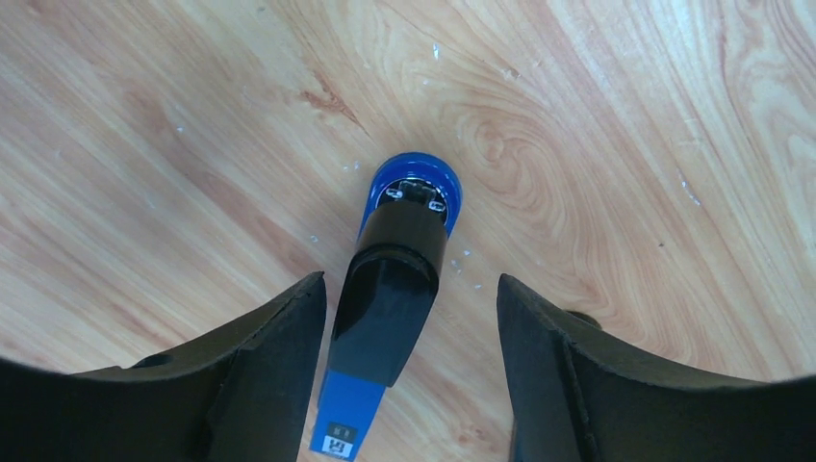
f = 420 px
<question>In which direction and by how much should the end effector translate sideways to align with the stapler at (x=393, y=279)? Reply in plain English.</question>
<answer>Taken left-right from the claw, the stapler at (x=393, y=279) is located 0.005 m left.</answer>
